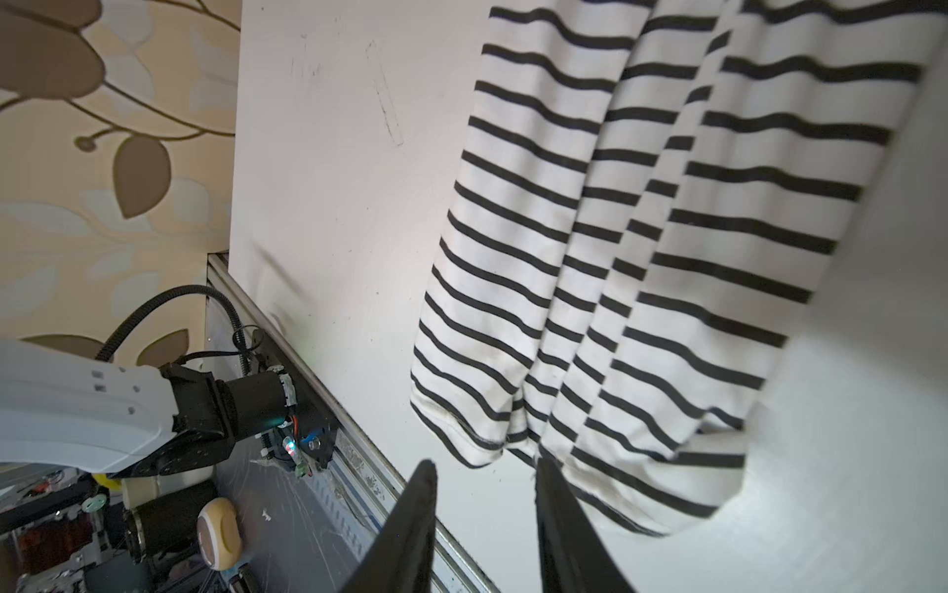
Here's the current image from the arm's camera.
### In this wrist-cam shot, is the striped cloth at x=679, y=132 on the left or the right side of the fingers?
right

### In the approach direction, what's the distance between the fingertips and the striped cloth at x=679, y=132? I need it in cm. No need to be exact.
11

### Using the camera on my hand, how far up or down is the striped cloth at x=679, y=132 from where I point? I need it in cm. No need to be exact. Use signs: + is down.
-8

